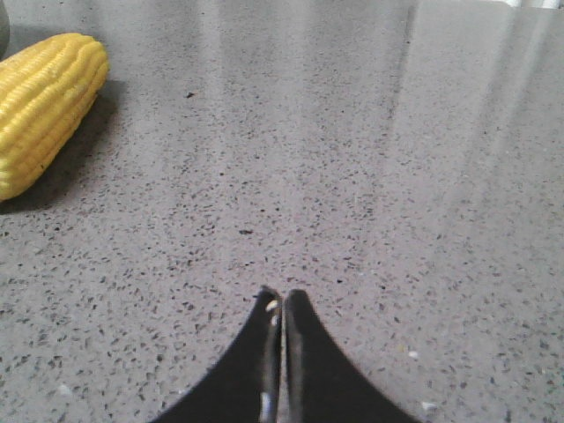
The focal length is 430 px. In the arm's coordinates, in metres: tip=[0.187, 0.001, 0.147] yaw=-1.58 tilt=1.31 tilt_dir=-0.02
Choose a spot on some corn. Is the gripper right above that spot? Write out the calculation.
Corn: at (51, 81)
Spot straight below the gripper: (284, 398)
Error right in the image: about -0.121 m
Error up in the image: about 0.151 m
Image right, in the arm's axes = (cos(yaw), sin(yaw)) = (cos(-1.58), sin(-1.58)) = (-0.009, -1.000)
Image up, in the arm's axes = (-sin(yaw), cos(yaw)) = (1.000, -0.009)
Move = error right * image right + error up * image up = -0.121 * (-0.009, -1.000) + 0.151 * (1.000, -0.009) = (0.152, 0.120) m
Target = tip + move = (0.187, 0.001) + (0.152, 0.120) = (0.339, 0.121) m
Distance to move = sqrt(0.152^2 + 0.120^2) = 0.194 m
Lined up (within 0.02 m)? 0.194 >= 0.02, so no
